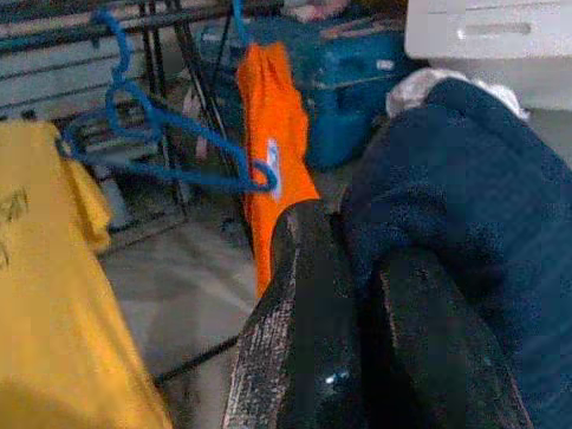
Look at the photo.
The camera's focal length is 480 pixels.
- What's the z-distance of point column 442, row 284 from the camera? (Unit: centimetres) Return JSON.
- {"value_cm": 7.0}
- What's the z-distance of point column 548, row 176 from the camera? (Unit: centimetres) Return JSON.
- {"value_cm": 8.0}
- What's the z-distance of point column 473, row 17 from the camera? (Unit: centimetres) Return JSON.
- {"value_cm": 82.5}
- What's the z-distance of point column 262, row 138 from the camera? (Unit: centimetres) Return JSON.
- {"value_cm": 58.5}
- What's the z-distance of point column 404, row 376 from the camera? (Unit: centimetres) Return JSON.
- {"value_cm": 6.0}
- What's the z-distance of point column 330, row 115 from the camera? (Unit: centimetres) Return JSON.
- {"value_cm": 94.5}
